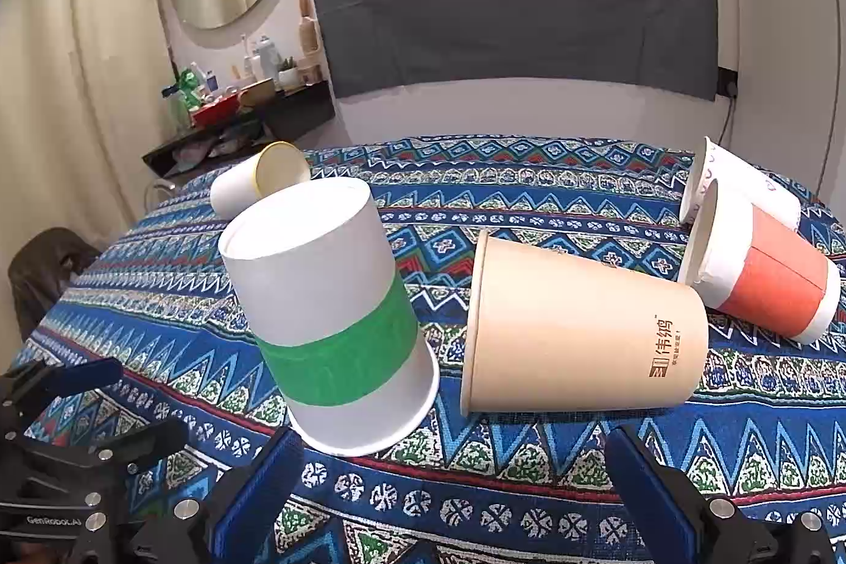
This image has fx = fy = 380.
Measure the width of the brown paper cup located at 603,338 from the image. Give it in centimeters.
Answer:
5.2
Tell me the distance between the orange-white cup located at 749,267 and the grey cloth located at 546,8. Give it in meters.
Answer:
0.982
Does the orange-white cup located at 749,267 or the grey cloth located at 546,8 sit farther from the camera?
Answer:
grey cloth
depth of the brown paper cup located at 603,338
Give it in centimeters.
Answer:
11.2
